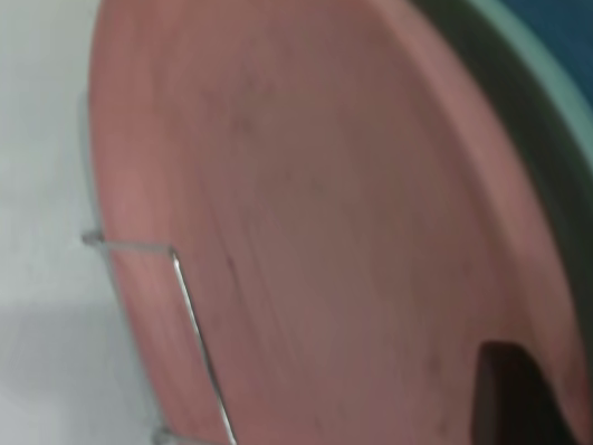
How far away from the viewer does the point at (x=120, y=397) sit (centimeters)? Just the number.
28.5
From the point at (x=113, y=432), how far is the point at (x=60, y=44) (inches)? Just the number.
6.5
